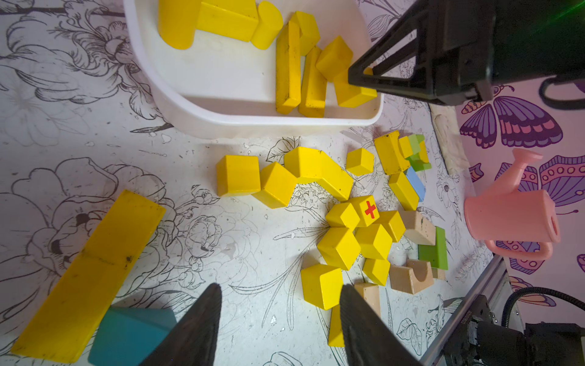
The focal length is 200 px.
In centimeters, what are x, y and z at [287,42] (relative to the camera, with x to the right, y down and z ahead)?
(0.5, -14.1, 22.5)

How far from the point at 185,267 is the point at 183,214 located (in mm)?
39

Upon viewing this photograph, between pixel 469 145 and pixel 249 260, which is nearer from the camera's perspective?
pixel 249 260

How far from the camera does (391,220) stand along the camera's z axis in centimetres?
26.8

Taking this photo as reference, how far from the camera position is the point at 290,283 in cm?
20.8

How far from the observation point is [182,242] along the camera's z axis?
6.51 inches

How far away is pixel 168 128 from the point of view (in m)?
0.175

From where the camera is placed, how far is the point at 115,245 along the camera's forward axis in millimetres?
132

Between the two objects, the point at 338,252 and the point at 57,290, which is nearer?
the point at 57,290

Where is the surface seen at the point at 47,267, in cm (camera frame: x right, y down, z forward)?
(-14.4, 5.1, 12.5)

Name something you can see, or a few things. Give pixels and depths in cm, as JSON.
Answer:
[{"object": "teal block", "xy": [133, 333], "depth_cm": 12.6}, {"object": "flat yellow plank", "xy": [89, 272], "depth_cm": 12.4}, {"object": "red cross", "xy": [369, 209], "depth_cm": 24.8}]

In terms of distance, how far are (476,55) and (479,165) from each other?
1.978 feet

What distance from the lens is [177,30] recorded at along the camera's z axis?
0.169m

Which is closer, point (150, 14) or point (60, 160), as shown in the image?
point (60, 160)

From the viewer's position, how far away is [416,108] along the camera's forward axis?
0.436 m

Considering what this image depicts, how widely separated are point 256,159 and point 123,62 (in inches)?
5.08

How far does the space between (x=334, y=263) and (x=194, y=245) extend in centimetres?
14.5

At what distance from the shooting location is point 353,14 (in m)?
0.246
